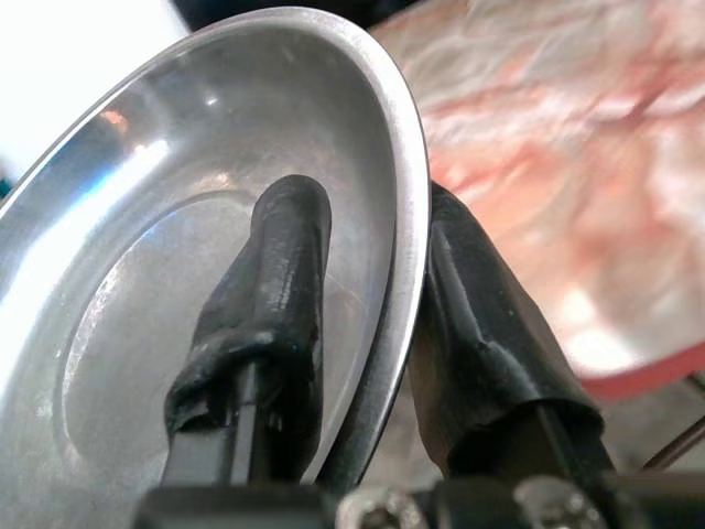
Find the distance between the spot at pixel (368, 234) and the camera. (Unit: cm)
approx. 10.9 cm
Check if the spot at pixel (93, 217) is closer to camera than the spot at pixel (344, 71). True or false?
false
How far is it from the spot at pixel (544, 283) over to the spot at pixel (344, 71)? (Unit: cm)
approx. 11.0 cm
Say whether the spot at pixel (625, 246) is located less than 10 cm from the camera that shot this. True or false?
false
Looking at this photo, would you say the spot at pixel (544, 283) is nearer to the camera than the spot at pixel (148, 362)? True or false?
false
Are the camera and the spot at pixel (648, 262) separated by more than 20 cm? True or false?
false
